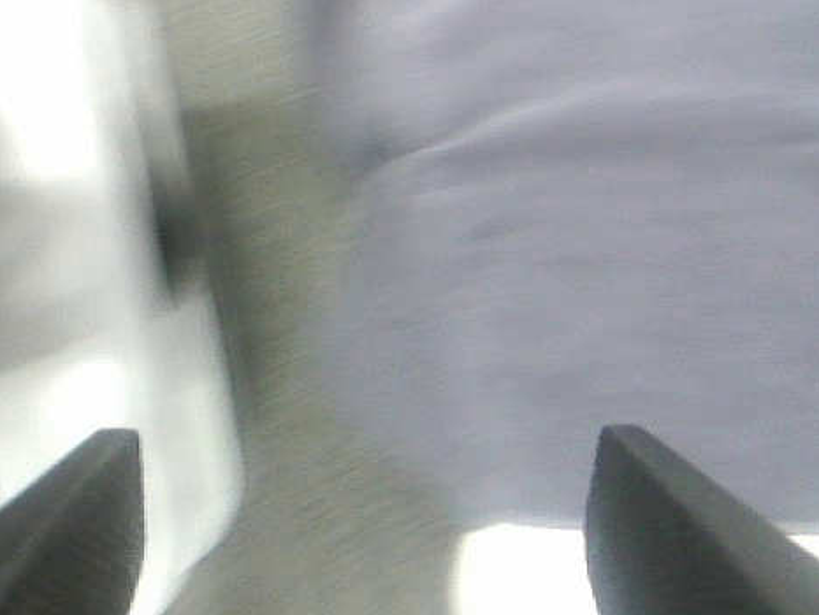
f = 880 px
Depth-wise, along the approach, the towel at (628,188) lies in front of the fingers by 8.9 inches.
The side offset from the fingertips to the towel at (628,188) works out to 4.2 inches right.
